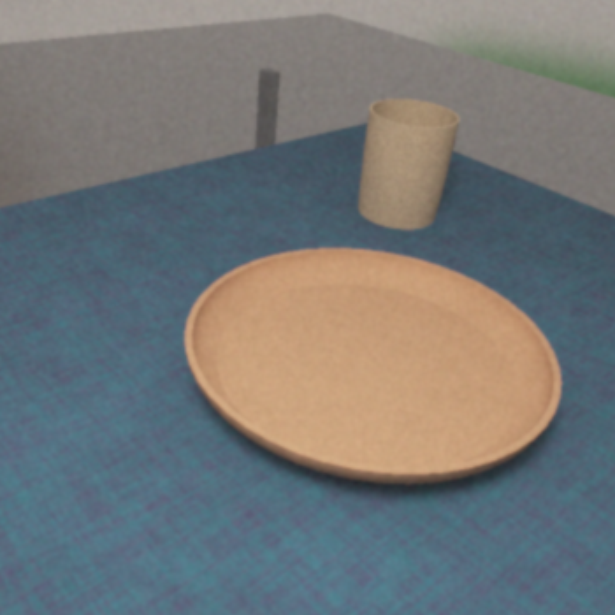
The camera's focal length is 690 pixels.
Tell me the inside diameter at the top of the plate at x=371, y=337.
around 0.22 metres
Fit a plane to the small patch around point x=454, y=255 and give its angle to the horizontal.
around 0 degrees
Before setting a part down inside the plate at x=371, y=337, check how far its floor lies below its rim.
around 0.02 metres
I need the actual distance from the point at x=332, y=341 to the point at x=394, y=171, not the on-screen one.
around 0.20 metres
